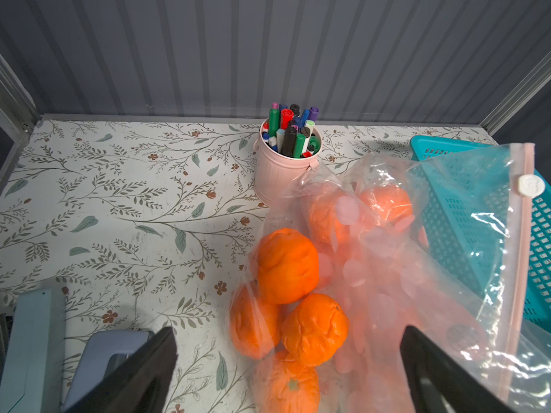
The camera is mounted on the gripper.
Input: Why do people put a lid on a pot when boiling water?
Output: A lid traps heat so the water boils faster.
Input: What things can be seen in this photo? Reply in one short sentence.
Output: There are orange fruits, a clear zip bag, a cup of markers, a turquoise basket and some grey objects on a floral surface.
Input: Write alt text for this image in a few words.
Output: Oranges and plastic bag on floral tabletop
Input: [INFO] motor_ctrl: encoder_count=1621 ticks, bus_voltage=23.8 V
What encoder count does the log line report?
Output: 1621 ticks
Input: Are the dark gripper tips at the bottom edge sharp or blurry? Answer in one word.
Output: Blurry
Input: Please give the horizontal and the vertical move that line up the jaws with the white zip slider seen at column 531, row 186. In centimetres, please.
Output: 17.5cm to the right and 2.5cm up
